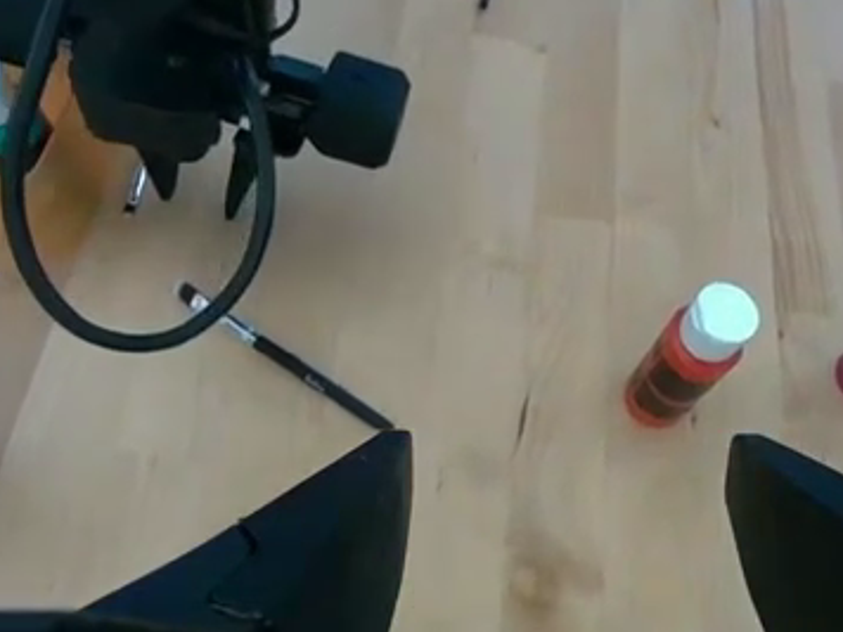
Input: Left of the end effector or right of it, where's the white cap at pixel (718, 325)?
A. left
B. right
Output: B. right
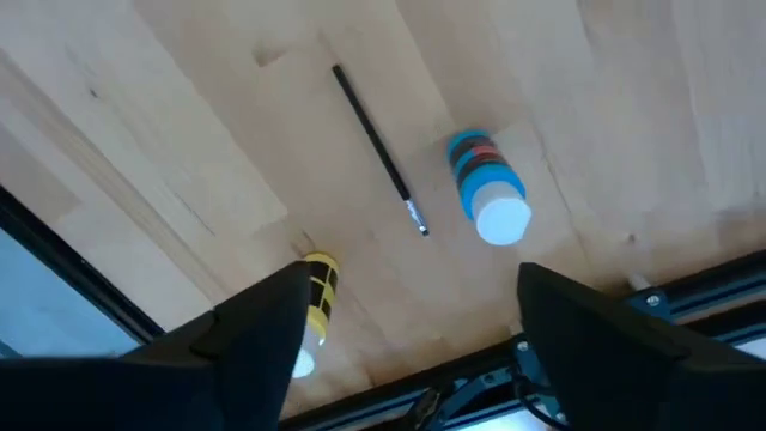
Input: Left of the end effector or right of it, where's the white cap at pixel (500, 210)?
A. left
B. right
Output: B. right
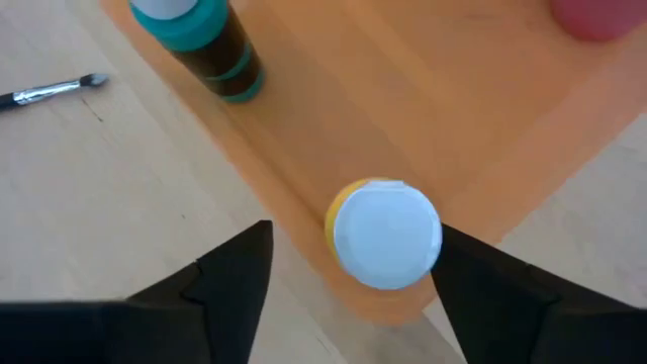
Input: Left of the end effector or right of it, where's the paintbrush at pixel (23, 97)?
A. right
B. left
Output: B. left
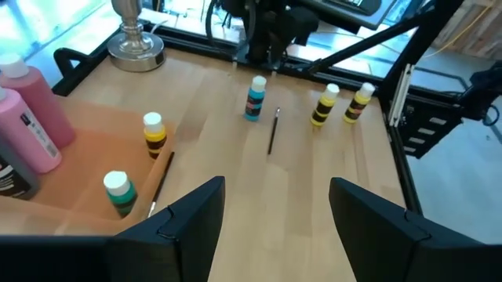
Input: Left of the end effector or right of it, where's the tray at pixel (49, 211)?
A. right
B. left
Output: B. left
